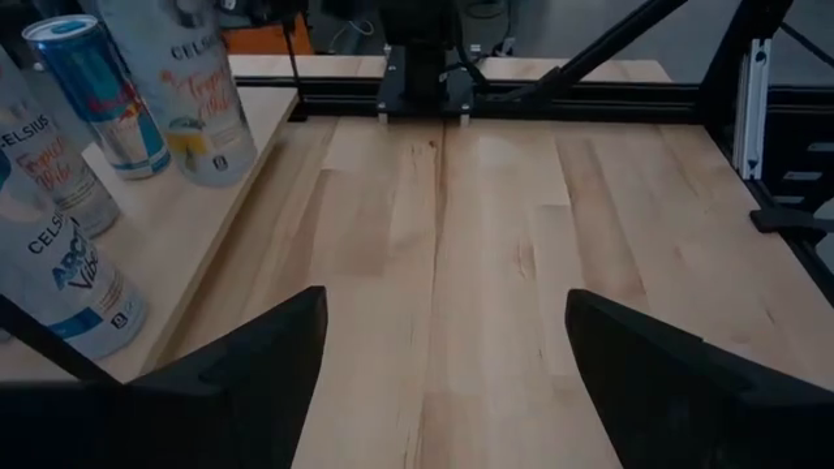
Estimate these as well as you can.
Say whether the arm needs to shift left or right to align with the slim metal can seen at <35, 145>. Left, judging by the image.
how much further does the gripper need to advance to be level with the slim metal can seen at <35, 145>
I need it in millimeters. Around 206 mm forward.
